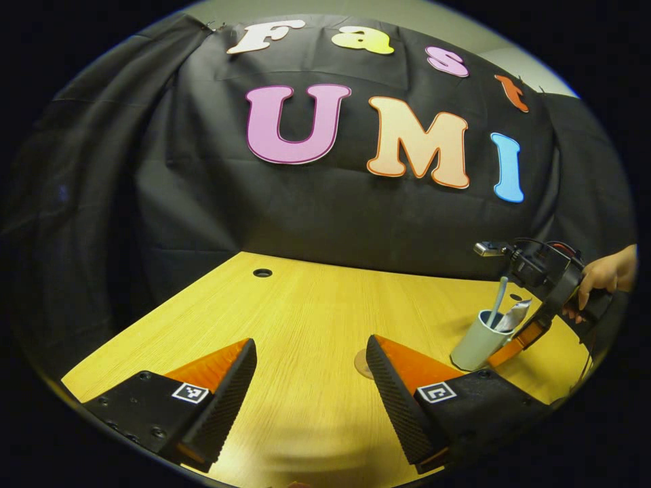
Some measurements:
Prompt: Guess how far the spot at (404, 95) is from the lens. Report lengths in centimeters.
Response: ~49.3 centimeters.

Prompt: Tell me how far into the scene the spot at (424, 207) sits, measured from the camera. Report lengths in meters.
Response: ~0.602 meters.

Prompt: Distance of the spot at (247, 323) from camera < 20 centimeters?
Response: No.

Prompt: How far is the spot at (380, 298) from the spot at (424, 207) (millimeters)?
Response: ~342 millimeters.

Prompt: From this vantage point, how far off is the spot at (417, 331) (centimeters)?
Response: ~36.9 centimeters.

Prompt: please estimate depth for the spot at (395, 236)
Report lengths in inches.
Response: ~25.3 inches.

